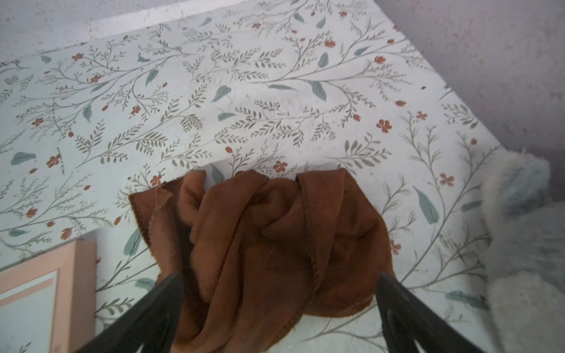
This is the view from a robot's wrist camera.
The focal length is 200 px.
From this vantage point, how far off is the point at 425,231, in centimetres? ~17.8 centimetres
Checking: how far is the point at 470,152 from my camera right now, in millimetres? ~205 millimetres
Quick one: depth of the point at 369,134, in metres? ~0.224 metres
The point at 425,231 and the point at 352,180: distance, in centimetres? ~7.9 centimetres
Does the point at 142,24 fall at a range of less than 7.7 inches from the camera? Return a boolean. false
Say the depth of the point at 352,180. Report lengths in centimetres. ~17.8 centimetres
